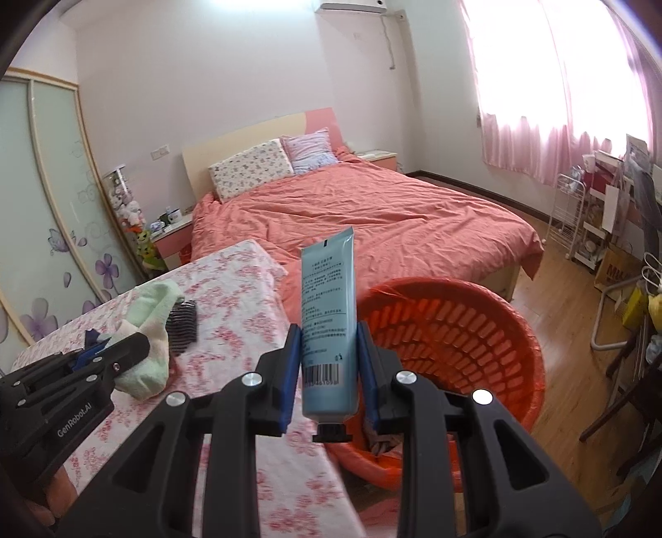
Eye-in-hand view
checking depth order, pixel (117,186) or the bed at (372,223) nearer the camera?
bed at (372,223)
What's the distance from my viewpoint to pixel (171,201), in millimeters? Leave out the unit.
1986
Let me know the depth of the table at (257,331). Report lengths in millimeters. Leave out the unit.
319
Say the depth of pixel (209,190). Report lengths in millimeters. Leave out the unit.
1986
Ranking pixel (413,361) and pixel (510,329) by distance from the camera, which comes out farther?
pixel (413,361)
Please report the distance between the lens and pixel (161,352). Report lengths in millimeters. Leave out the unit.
145
